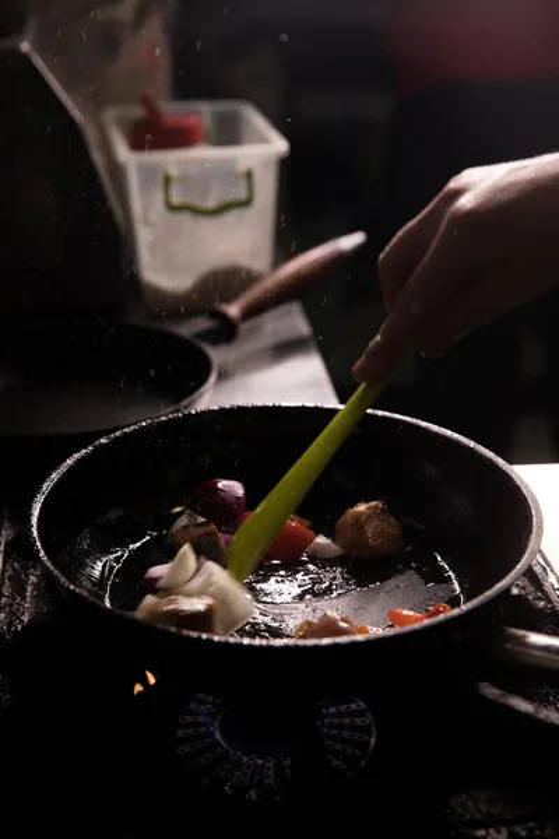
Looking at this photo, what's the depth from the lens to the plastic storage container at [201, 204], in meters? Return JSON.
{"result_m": 1.280}
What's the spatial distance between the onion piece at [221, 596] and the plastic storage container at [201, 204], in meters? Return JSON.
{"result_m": 0.609}
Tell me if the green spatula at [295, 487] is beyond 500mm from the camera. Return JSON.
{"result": true}
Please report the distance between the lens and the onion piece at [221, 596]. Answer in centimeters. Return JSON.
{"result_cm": 74.4}
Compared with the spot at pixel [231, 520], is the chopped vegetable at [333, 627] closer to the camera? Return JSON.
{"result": true}
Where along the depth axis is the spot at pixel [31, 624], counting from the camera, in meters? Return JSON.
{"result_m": 0.773}
